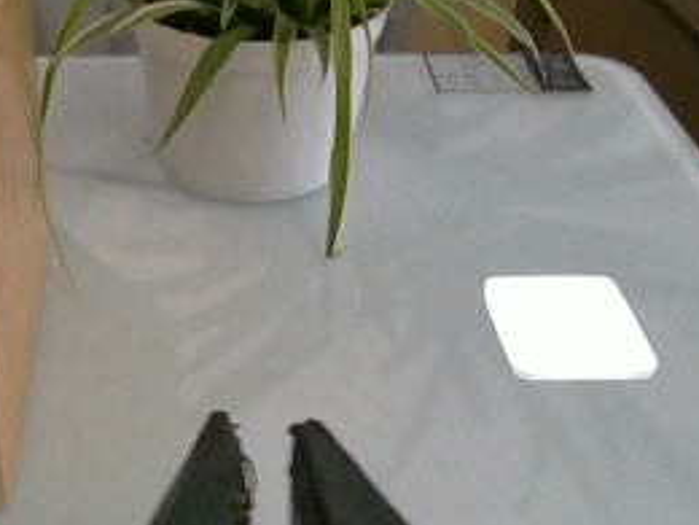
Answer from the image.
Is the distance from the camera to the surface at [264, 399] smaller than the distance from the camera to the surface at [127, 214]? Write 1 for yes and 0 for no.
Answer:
1
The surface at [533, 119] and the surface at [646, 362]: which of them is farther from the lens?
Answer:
surface at [533, 119]
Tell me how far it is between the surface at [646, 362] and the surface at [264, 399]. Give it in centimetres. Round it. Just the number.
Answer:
23
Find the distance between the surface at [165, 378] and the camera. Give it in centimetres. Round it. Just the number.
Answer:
60
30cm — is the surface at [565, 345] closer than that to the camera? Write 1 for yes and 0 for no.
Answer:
0
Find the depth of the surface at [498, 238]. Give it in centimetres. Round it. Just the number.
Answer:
75
